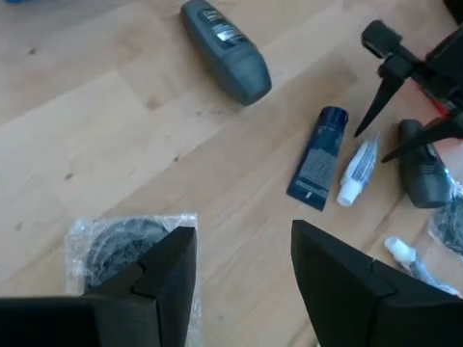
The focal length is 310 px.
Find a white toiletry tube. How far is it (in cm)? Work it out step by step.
Location: (359, 173)
Endpoints: (349, 163), (371, 175)
Size in pixels = sqrt((371 - 349)^2 + (175 - 163)^2) = 25 px
True size ≈ 2.6 cm
Distance = focal length * true size / size in pixels = 310 * 2.6 / 25 = 32.2 cm
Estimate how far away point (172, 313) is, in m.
0.072
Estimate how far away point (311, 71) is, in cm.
35.3
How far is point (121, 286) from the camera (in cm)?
6.3
